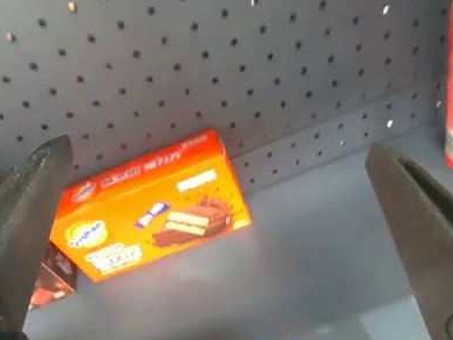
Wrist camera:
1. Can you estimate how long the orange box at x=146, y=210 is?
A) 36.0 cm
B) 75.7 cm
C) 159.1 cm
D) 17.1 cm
D) 17.1 cm
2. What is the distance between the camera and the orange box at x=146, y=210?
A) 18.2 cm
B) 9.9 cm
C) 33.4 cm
C) 33.4 cm
